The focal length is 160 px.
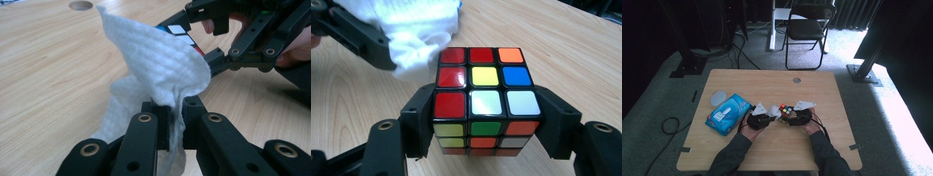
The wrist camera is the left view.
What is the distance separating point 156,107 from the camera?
0.083m

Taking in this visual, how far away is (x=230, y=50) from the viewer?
0.397 ft

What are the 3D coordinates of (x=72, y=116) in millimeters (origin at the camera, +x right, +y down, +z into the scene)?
(-93, 33, 180)

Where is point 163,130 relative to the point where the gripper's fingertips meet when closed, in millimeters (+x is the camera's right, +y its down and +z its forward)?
(-6, 15, -33)

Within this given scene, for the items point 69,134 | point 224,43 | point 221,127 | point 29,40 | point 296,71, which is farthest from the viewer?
point 224,43

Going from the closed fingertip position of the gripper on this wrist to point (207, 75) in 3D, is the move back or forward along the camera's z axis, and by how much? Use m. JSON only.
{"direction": "back", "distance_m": 0.030}

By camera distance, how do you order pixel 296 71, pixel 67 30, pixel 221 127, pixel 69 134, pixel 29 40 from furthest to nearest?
pixel 67 30 > pixel 29 40 > pixel 296 71 > pixel 69 134 > pixel 221 127

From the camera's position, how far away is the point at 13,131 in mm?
163

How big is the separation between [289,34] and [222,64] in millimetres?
49

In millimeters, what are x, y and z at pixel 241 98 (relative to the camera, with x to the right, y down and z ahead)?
(126, 16, 228)

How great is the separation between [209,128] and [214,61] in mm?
76

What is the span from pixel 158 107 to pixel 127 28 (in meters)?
0.042

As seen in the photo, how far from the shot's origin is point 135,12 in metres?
0.355

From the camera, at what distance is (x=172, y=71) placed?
7.9cm

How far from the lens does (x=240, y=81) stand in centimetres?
25.1

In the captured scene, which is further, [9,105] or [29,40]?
[29,40]

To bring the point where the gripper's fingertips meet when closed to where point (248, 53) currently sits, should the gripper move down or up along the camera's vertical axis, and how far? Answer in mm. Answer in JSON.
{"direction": "up", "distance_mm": 33}

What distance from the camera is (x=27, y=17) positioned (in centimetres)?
29.6

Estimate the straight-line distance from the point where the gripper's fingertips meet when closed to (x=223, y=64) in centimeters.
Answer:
5.3

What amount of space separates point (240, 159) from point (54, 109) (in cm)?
19.7

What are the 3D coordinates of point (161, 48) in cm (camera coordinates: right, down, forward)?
(0.3, -1.9, 7.6)

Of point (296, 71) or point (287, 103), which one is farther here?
point (287, 103)

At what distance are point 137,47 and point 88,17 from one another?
0.300m

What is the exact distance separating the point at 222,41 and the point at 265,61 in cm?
22.7

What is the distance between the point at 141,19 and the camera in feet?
1.110

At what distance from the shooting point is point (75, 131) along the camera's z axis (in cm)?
17.0

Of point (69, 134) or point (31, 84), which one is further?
point (31, 84)
